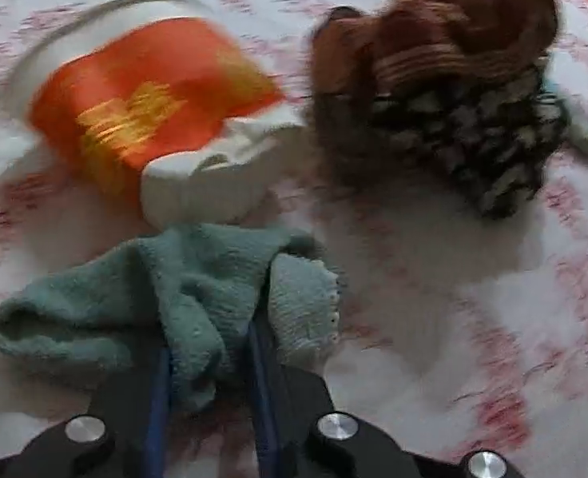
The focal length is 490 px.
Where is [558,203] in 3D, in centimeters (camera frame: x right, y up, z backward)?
(11.8, 1.4, -19.4)

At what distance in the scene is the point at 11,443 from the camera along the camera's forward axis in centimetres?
10.7

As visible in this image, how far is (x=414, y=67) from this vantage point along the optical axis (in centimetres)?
13.8

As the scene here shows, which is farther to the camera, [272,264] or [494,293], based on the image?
[494,293]

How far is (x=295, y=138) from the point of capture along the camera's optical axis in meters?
0.148

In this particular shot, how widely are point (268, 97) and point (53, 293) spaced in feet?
0.287

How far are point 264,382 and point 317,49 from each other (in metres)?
0.130

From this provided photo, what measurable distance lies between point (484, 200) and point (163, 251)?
121 millimetres

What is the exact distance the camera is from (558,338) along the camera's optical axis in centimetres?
15.4

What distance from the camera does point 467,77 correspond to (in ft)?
0.476

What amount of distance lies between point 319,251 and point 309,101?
85 millimetres

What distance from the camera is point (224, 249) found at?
0.401 feet

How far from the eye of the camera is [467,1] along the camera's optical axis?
0.425ft

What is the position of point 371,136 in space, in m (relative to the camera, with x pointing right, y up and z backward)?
(0.029, 0.037, -0.175)

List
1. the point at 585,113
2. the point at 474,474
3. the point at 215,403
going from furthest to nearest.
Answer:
the point at 585,113, the point at 215,403, the point at 474,474

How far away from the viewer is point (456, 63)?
5.21 inches

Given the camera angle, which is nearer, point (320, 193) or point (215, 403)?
point (215, 403)

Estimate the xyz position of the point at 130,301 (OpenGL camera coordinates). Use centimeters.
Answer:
(-3.9, -1.6, -11.5)

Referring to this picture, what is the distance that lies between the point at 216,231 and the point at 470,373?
0.089 m

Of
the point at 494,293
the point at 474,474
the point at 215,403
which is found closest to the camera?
the point at 474,474

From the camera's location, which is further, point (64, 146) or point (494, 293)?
point (494, 293)

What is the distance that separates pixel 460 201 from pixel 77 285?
14.1 cm

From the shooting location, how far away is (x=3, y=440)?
0.107 m
